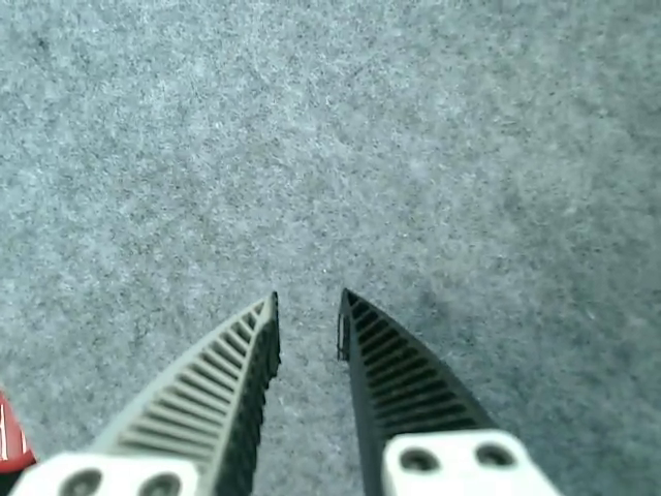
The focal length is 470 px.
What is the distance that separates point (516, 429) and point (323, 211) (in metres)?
0.102

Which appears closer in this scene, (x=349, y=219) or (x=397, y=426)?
(x=397, y=426)

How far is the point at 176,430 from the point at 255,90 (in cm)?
13.2

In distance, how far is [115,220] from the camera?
0.178m

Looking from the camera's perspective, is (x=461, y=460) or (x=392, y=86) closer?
(x=461, y=460)

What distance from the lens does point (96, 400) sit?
0.565 feet

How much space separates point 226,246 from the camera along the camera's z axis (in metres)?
0.174

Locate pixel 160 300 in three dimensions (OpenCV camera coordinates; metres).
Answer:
(-0.063, 0.019, 0.174)

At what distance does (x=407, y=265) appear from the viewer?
0.551ft

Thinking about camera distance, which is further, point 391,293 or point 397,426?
point 391,293

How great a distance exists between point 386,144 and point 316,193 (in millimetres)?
32

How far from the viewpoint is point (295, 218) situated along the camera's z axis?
0.566ft

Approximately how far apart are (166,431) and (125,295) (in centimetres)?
10.4

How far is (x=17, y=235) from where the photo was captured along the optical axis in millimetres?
179

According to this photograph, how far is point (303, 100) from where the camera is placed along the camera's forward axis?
17.5 cm

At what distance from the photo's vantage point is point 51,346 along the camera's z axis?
17.5cm

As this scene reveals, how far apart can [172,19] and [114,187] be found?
69 millimetres

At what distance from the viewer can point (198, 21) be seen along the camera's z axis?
18.1 centimetres

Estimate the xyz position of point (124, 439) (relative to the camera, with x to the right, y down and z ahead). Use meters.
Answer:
(-0.035, 0.033, 0.081)

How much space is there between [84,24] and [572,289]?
210 millimetres

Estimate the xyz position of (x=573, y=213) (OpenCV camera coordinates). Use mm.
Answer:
(87, -13, 166)
